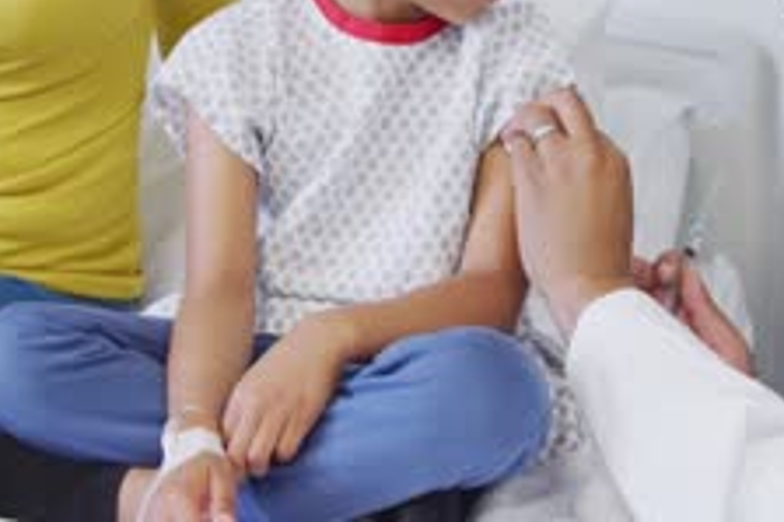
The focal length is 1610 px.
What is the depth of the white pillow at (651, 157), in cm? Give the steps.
Edge pixels: (642, 87), (649, 257)
Real size: about 20.2 cm
Size in pixels = sqrt((649 - 642)^2 + (257 - 87)^2) = 170 px
Distance = focal length * real size / size in pixels = 1610 * 20.2 / 170 = 191.3 cm
